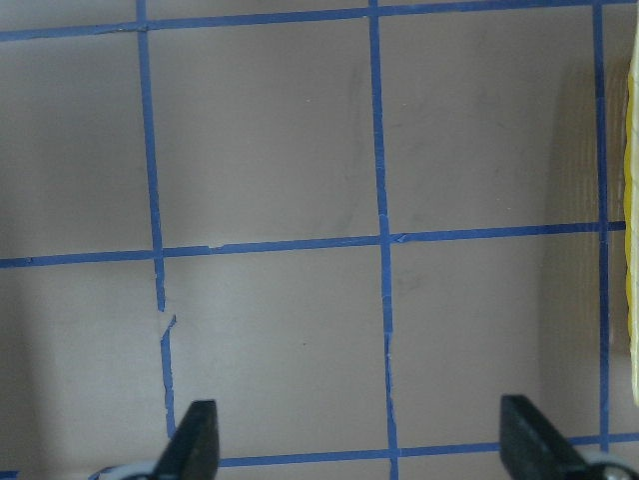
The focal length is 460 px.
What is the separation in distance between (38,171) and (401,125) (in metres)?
0.386

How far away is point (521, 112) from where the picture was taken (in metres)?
0.488

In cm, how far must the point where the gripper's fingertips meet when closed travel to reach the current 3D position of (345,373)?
35.9

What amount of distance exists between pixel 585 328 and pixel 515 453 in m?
0.438

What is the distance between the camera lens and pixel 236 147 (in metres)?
0.487

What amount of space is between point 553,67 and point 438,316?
0.290m

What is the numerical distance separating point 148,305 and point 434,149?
35.0 cm

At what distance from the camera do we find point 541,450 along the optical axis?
118 mm

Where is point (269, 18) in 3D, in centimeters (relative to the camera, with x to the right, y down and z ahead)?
(-5.8, -22.6, 47.8)

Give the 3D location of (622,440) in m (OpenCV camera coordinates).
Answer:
(0.334, 0.229, 0.514)

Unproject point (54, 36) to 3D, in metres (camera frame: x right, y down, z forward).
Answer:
(-0.280, -0.207, 0.474)

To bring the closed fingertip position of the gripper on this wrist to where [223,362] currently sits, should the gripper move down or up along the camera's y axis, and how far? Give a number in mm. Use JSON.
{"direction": "down", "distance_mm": 77}

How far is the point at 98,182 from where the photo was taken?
0.486 meters

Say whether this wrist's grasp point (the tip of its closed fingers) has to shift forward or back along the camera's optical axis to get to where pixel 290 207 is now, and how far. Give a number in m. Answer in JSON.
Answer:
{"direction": "forward", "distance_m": 0.333}

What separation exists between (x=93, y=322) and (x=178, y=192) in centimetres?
17.0

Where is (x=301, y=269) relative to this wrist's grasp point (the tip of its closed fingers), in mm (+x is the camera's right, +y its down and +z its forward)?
(-37, -25, 339)

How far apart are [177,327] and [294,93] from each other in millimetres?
280

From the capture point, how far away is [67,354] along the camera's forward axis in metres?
0.503

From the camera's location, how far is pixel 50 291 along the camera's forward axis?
49.7 centimetres

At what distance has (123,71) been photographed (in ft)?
1.565

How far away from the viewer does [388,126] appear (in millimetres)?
488

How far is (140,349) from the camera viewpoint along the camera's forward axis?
0.503 meters
